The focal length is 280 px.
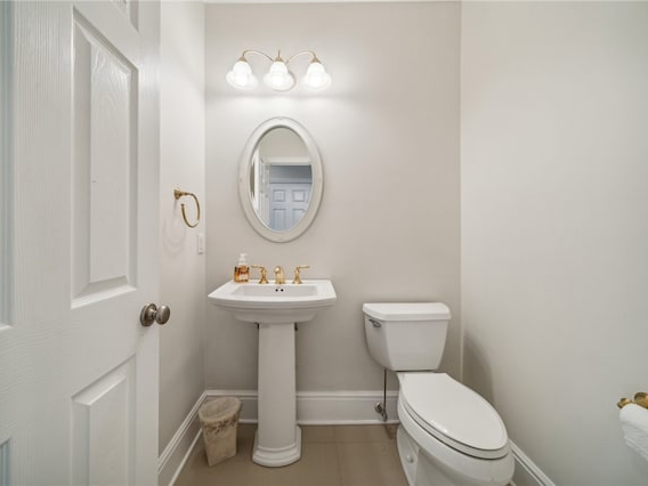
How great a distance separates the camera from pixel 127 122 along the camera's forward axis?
64 cm

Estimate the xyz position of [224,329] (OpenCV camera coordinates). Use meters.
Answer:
(-0.60, 0.51, 1.64)

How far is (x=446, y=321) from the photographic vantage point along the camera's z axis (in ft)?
4.79

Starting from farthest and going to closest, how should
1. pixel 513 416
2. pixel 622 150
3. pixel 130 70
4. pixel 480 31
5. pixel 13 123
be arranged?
pixel 480 31
pixel 513 416
pixel 622 150
pixel 130 70
pixel 13 123

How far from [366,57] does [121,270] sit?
67.4 inches

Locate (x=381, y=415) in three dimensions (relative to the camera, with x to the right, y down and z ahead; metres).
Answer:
(0.32, 1.00, 1.65)

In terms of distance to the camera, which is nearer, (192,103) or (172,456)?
(172,456)

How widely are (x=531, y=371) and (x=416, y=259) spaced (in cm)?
72

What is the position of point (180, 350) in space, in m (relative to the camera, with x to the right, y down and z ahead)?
(-0.70, 0.52, 1.32)

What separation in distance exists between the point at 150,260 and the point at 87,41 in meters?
0.49

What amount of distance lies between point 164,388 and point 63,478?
0.76 metres

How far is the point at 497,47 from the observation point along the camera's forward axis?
4.53 ft

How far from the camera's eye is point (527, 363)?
3.95 feet

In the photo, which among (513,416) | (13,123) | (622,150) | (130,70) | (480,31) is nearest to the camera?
(13,123)

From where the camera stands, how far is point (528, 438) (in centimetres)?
119

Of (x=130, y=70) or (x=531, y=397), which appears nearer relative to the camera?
(x=130, y=70)

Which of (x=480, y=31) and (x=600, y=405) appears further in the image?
(x=480, y=31)

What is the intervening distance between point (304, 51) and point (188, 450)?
7.25 feet

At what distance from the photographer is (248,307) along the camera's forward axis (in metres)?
1.18

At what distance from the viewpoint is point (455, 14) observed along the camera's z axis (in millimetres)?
1692

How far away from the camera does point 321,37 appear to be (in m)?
1.65

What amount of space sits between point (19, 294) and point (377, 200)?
5.04ft

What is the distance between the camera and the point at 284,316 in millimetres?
1241
